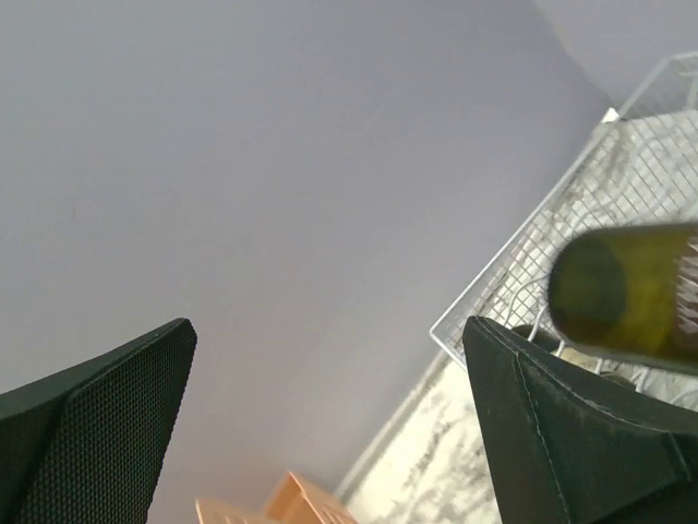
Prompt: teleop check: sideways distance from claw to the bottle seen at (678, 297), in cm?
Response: 13.5 to the right

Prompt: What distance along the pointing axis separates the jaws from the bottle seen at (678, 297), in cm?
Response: 2.5

